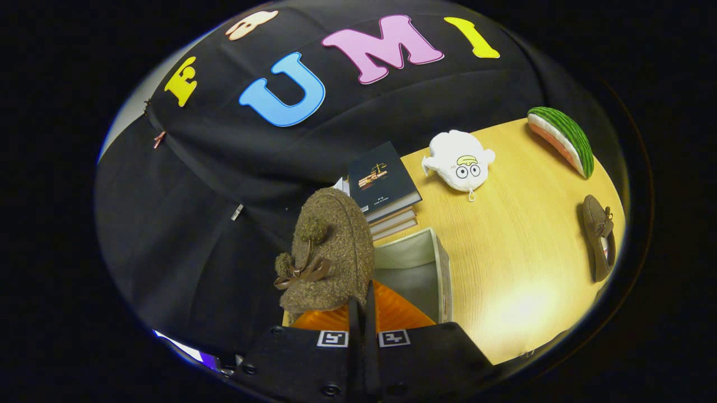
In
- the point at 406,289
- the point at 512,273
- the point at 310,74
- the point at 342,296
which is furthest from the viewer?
the point at 310,74

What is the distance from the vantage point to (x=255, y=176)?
31.56 inches

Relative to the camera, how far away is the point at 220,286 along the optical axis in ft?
2.018

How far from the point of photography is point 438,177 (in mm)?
519

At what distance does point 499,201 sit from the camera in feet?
1.175

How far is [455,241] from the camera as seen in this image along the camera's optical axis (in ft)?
1.239

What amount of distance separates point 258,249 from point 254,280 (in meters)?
0.202

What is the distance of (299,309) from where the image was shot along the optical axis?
99 millimetres

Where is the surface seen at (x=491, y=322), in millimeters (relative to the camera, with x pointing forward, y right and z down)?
(213, 244, 248)

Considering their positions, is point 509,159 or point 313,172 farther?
point 313,172

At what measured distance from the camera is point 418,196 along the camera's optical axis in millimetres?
386

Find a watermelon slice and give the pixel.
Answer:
[563, 140]

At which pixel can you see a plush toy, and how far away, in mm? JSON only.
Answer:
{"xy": [459, 159], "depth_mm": 380}

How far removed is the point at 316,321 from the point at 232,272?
0.940 metres

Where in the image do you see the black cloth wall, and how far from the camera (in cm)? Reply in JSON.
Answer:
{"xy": [213, 185], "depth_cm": 75.7}

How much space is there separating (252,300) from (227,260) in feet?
0.892

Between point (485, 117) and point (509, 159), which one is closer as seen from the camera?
point (509, 159)

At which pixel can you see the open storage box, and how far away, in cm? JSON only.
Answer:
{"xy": [417, 268], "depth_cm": 37.7}

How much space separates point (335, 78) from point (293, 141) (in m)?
0.348

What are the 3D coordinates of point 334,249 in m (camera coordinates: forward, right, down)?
(0.134, -0.021, 0.035)

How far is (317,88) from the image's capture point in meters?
0.507
